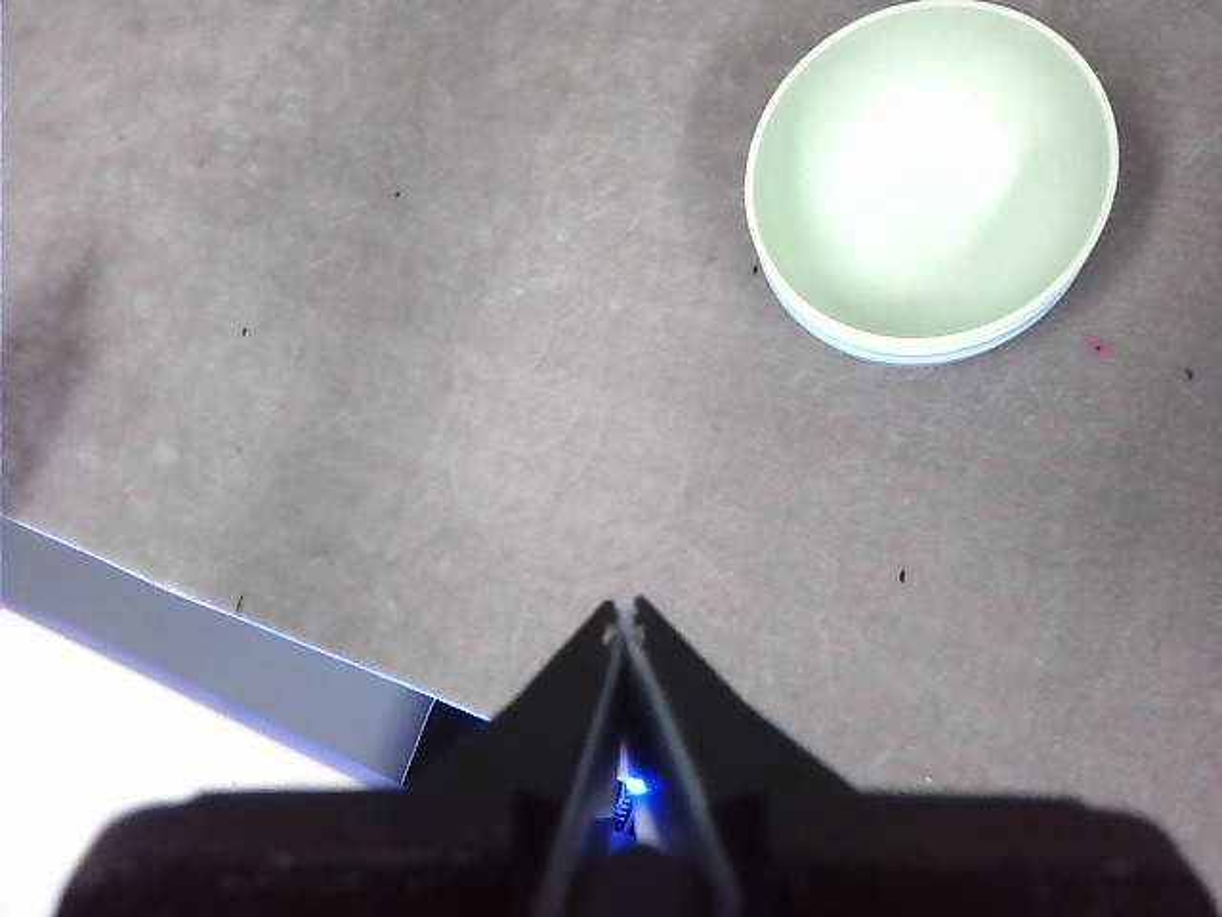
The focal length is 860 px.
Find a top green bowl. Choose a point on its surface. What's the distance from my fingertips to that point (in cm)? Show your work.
Where the fingertips would meet: pixel (625, 621), depth ≈ 13.4 cm
Top green bowl: pixel (930, 174), depth ≈ 40.8 cm
Forward = object depth - fingertip depth = 40.8 - 13.4 = 27.4 cm
Right of the fingertips ≈ 14.4 cm
Down from the fingertips ≈ -15.8 cm
Straight-line distance = √(forward² + right² + down²) = √(27.4² + 14.4² + (-15.8)²) = 34.8 cm
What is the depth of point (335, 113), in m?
0.52
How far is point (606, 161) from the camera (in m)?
0.46
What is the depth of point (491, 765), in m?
0.08
